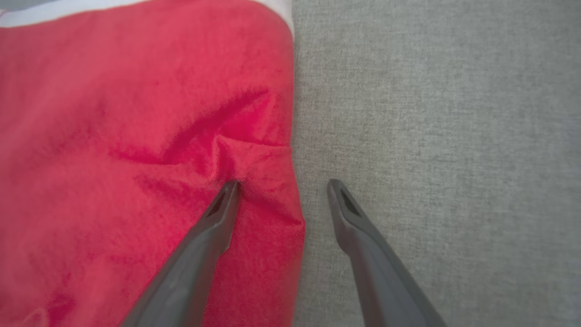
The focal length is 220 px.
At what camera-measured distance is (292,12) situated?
11.5 cm

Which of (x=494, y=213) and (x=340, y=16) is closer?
(x=494, y=213)

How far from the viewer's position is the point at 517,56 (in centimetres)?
8.5

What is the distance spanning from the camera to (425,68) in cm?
9.4

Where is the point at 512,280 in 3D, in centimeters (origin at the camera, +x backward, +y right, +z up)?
(-7.7, 8.0, -3.7)

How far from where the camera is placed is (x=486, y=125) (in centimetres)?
8.5

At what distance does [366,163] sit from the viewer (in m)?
0.09

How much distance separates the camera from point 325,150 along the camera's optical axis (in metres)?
0.10

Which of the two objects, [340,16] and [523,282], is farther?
[340,16]

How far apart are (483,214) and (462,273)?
0.02m

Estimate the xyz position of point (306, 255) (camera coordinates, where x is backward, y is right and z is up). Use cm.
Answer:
(-9.6, 0.6, -3.2)

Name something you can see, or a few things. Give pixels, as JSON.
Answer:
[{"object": "garment", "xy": [136, 136]}]

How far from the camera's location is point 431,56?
0.307 ft

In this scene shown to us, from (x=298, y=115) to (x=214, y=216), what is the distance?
0.192 ft

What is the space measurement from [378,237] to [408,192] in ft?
0.09

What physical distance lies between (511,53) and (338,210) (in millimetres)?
95

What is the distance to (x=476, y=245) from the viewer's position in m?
0.08
